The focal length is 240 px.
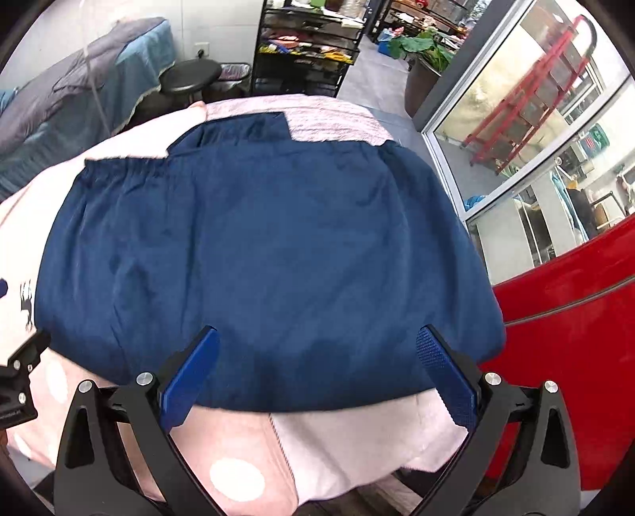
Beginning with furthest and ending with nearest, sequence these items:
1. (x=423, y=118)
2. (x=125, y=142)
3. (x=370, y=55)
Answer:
(x=370, y=55) > (x=423, y=118) > (x=125, y=142)

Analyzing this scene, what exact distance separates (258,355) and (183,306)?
7.5 centimetres

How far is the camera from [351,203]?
0.23 meters

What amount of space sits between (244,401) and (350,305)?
0.393ft

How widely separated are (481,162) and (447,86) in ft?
2.56

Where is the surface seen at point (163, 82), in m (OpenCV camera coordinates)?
(-0.707, -0.816, 0.737)

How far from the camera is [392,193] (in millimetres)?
244

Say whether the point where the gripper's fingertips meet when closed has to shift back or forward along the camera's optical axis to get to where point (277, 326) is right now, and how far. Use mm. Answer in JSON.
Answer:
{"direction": "forward", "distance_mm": 50}

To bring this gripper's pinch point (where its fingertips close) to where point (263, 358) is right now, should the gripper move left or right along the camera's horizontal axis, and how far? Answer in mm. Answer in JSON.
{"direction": "left", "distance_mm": 42}

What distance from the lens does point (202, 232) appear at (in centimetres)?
20.4

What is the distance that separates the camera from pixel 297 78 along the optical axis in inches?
29.32

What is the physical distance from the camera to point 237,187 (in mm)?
224

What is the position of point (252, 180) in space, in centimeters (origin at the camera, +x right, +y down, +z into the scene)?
(-6.3, -7.8, 22.8)

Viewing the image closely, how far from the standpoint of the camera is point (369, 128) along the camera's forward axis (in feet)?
1.30

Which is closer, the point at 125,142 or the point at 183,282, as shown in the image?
the point at 183,282

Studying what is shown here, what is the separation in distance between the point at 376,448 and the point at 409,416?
58 mm

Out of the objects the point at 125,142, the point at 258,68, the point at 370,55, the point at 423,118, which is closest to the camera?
the point at 125,142

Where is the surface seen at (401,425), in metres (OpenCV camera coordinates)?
(0.105, 0.205, 0.237)

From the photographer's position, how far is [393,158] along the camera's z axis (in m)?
0.26

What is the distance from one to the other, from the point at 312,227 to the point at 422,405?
257mm

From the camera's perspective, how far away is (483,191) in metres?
1.54

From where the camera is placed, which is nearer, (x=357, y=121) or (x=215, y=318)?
(x=215, y=318)

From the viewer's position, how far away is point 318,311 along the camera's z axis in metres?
0.19

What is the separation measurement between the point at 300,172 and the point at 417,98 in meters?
2.19

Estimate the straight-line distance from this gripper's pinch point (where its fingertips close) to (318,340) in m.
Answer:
0.06

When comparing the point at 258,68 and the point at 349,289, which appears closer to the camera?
the point at 349,289

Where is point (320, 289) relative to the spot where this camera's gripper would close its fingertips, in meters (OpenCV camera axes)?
(0.002, -0.012, 0.064)
